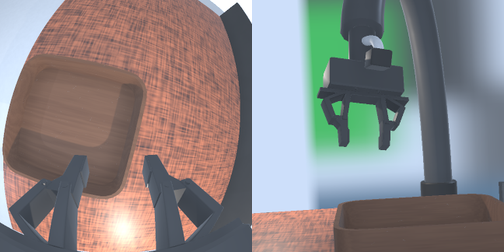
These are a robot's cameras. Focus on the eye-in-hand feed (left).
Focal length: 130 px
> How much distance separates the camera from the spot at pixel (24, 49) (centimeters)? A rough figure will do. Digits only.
88
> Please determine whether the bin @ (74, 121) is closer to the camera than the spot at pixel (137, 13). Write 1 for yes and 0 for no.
1
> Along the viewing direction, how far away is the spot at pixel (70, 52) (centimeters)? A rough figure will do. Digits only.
22
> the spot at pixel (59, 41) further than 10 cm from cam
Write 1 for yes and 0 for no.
1
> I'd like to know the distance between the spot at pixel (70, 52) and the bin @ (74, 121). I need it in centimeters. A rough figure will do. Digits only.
16
